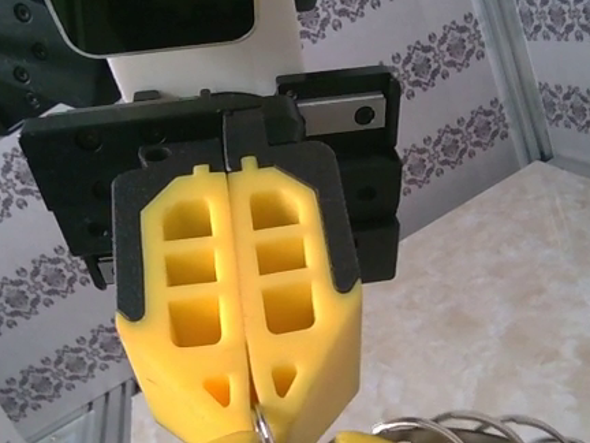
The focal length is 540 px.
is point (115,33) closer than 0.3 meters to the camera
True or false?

true

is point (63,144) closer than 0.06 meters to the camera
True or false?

false

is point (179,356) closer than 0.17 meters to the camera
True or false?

true

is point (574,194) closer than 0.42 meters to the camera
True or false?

false

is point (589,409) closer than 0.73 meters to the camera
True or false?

true

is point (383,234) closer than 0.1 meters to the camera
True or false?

false

